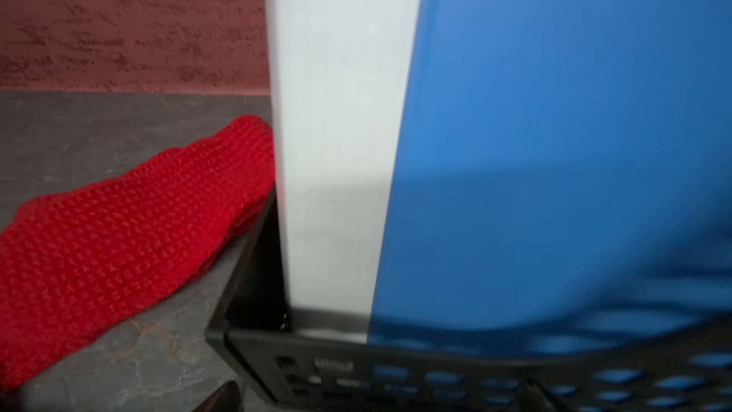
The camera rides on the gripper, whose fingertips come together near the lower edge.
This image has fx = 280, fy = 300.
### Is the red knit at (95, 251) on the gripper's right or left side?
left

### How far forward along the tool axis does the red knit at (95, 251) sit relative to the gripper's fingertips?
approx. 86 mm

